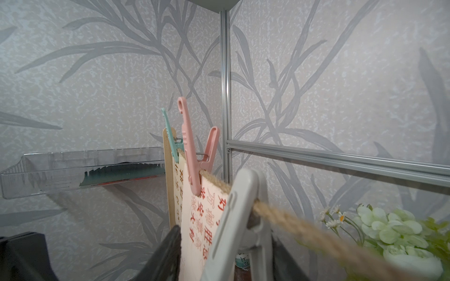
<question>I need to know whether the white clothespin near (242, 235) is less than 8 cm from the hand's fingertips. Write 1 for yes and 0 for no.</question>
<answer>1</answer>
